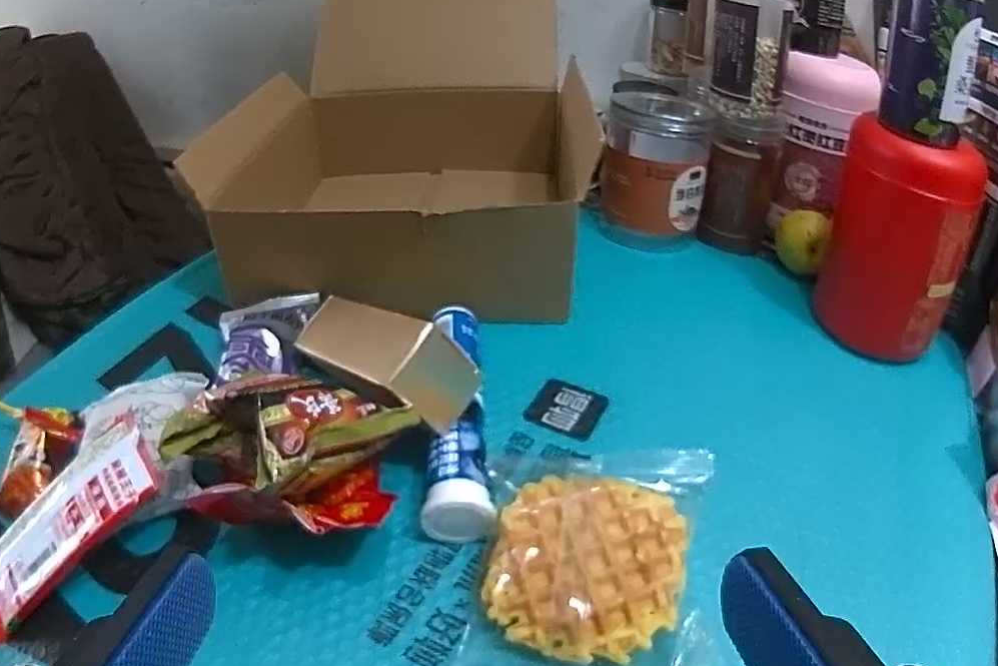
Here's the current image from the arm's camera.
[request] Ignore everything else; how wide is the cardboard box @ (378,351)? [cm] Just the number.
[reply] 4.0
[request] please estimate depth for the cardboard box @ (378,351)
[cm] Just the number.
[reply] 27.7
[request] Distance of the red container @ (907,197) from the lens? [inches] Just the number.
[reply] 11.2
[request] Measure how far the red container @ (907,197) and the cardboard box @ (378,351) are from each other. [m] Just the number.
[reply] 0.310
